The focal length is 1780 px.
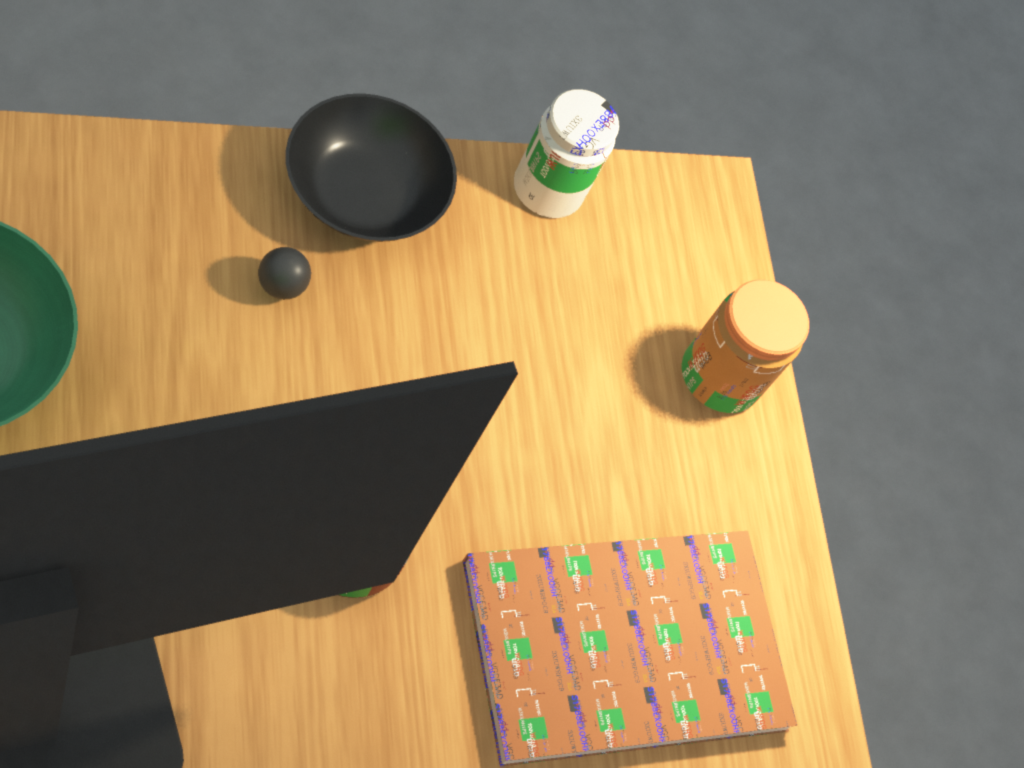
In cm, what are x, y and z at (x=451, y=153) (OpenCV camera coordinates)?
(-5.1, -19.6, 151.1)

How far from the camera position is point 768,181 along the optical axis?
261.4 cm

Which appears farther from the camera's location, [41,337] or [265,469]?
[41,337]

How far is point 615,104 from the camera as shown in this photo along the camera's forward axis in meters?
2.60

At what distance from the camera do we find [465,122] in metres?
2.51

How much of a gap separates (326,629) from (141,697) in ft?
0.48

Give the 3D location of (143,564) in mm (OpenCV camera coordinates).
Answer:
(-218, 107, 1052)

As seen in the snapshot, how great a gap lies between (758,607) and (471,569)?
0.24 metres

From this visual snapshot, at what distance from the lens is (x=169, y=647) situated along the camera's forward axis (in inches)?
50.97

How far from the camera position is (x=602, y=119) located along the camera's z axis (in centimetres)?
148.0

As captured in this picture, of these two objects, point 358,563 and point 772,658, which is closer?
point 358,563

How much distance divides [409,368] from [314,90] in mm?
1107

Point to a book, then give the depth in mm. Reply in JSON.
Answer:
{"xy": [625, 646], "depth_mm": 1374}

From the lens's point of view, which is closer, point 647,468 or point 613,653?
point 613,653

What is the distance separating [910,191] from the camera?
8.793 feet

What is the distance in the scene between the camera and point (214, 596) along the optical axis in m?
1.15

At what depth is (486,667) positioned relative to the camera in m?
1.35

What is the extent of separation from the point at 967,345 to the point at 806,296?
253 millimetres

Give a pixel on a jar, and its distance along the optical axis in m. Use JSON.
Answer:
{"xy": [745, 346], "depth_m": 1.425}
